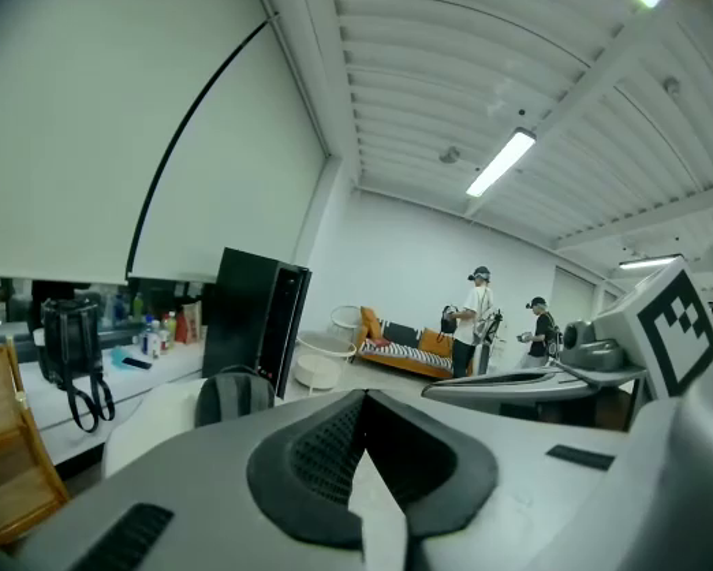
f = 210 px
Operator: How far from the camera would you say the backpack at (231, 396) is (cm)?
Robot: Depth: 58.4 cm.
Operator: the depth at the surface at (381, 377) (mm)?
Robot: 2404 mm from the camera.
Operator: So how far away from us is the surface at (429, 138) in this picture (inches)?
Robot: I'd estimate 78.4 in.
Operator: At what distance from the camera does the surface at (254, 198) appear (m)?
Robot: 1.436 m from the camera.
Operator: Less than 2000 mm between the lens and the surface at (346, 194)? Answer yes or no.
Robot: no
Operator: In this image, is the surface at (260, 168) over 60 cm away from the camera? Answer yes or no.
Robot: yes
